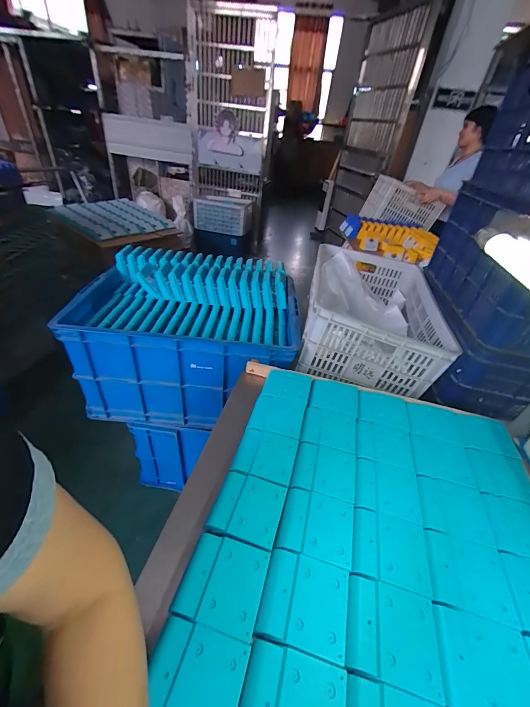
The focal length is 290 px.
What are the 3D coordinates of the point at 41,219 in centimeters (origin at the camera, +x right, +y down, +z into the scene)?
(-116.4, -69.8, 153.6)

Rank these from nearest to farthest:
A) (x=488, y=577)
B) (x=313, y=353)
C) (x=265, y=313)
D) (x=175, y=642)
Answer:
(x=175, y=642)
(x=488, y=577)
(x=313, y=353)
(x=265, y=313)

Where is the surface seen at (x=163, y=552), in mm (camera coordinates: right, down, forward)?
(-157, 307, 455)

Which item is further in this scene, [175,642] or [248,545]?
[248,545]

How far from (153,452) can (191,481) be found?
0.687 meters

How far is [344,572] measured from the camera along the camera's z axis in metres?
0.430

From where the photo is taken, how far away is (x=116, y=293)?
3.584 ft

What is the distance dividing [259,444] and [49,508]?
1.347ft

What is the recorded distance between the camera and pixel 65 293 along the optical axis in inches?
58.62

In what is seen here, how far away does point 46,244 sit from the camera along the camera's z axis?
1477 millimetres

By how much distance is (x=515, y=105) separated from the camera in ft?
2.639

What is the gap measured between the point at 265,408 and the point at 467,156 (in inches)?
95.01

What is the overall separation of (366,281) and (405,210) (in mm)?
1065

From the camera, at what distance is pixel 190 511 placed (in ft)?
1.640

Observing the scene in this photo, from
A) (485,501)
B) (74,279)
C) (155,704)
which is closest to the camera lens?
(155,704)

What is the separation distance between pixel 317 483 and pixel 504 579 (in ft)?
0.979

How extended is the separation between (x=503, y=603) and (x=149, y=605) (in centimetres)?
49.7

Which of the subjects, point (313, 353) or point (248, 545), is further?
point (313, 353)

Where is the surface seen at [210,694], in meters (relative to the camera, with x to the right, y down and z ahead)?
(-0.060, 0.376, 0.325)

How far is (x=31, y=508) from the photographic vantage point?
20.1cm

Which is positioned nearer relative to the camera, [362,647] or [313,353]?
[362,647]

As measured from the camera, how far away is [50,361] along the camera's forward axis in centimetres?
129.9

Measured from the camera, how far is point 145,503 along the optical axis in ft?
4.121
